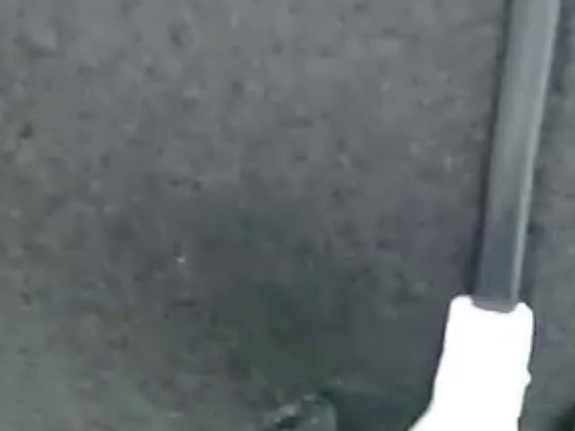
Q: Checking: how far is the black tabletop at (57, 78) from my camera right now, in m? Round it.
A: Around 0.10 m.
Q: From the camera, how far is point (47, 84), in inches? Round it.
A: 4 in.
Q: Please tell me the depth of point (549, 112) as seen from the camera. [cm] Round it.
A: Its depth is about 9 cm.
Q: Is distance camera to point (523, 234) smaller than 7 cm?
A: No.
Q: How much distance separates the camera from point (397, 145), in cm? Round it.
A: It's roughly 10 cm from the lens.
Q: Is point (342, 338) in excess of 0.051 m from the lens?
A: Yes.
